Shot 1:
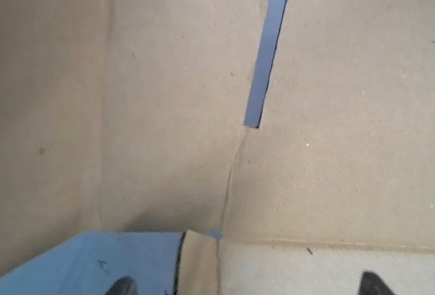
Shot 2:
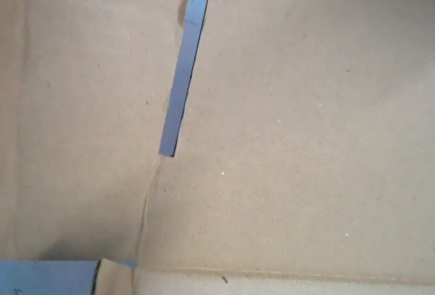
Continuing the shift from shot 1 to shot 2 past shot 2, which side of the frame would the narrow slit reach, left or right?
left

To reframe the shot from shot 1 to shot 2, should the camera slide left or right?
right

